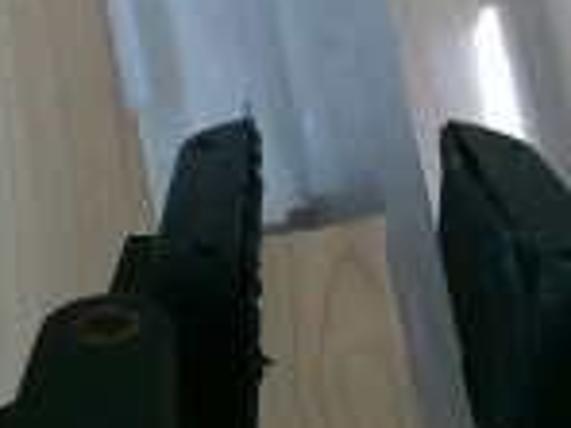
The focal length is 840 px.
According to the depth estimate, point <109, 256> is 18.3 centimetres from the camera.
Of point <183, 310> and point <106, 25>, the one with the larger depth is point <106, 25>.
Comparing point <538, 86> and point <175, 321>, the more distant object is point <538, 86>.
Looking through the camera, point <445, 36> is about 18.2 centimetres away.
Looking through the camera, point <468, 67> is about 18.2 centimetres away.
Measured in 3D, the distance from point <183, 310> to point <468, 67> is 12.3 centimetres.
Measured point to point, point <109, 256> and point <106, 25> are 5.1 centimetres apart.
